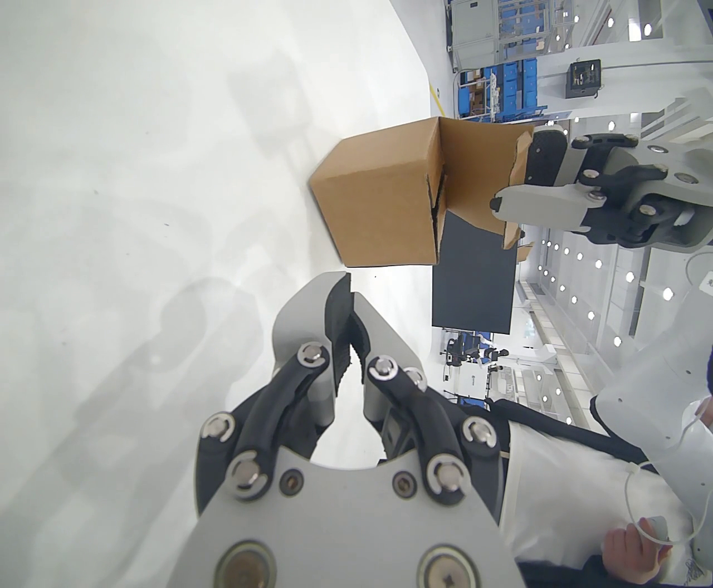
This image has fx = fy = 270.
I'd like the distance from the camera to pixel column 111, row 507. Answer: Estimated at 0.094 metres.
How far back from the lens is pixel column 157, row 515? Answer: Depth: 0.109 metres.
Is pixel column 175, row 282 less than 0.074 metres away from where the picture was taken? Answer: nope
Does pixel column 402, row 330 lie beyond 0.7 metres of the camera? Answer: nope
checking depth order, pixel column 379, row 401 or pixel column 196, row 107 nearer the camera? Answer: Pixel column 379, row 401 sits closer.
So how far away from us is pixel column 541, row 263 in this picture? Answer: About 6.698 metres.
